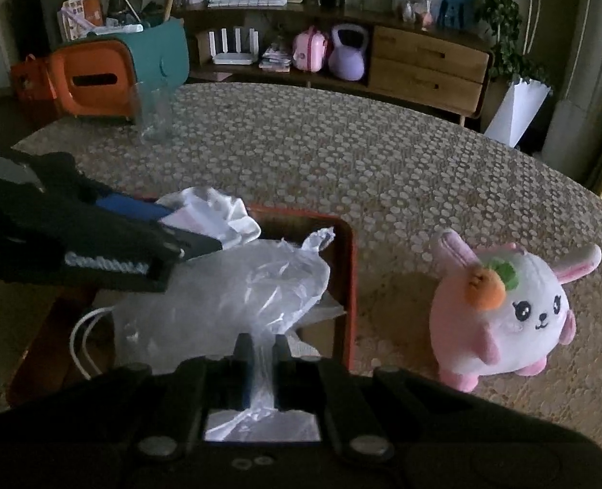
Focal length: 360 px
In this picture, how far from the camera is pixel 228,37 in millimetres? Just the number. -> 1590
Is the bunny or is pixel 198,22 the farther one from the camera? Write "can't see it" for anything that's not in the picture. -> pixel 198,22
